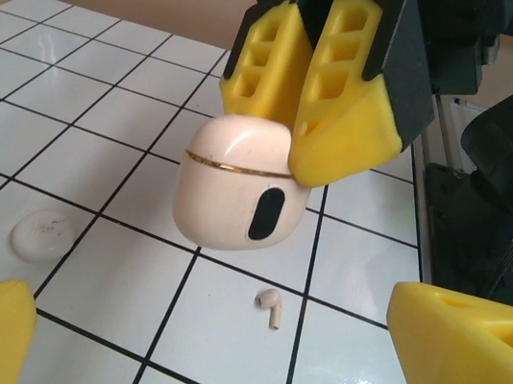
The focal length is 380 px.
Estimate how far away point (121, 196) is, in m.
0.377
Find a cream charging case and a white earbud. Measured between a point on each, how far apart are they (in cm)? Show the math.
Cream charging case: pixel (238, 199), depth ~ 11.5 cm
White earbud: pixel (268, 300), depth ~ 31.1 cm
Offset in the image plane ~ 11.0 cm
Depth offset = 31.1 - 11.5 = 19.6 cm
Straight-line distance = sqrt(offset in the image plane**2 + depth offset**2) = sqrt(11.0**2 + 19.6**2) = 22.5 cm
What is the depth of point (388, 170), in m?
0.459
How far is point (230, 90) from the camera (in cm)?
14.9
